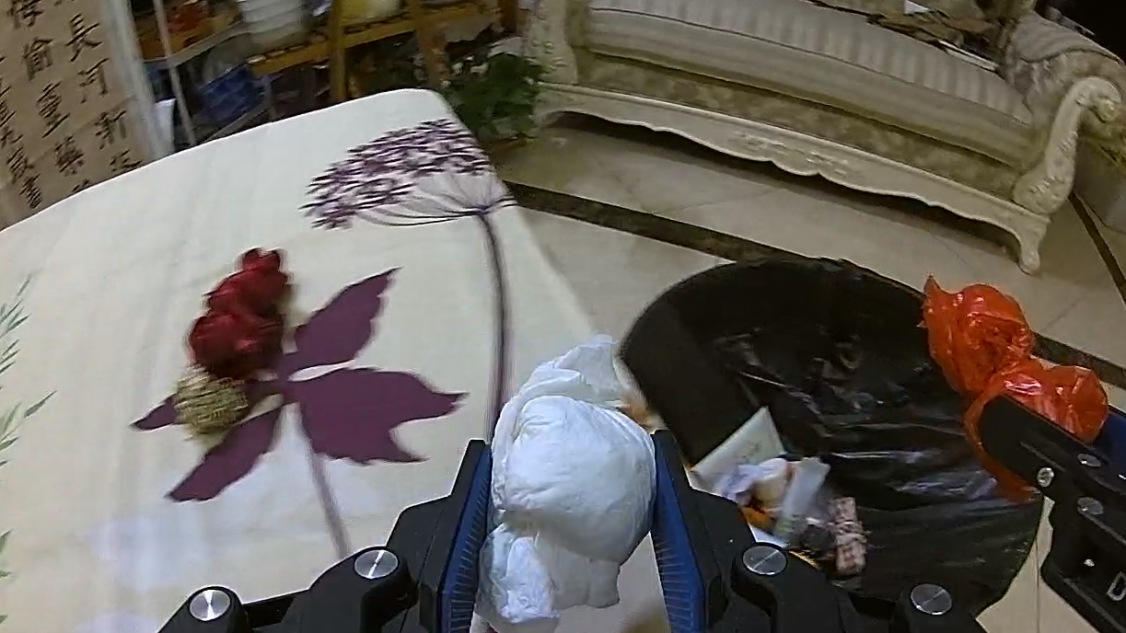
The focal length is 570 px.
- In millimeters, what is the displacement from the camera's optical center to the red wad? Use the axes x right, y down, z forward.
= [-124, 0, 188]
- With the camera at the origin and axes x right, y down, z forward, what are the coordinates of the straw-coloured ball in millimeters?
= [-129, 32, 174]
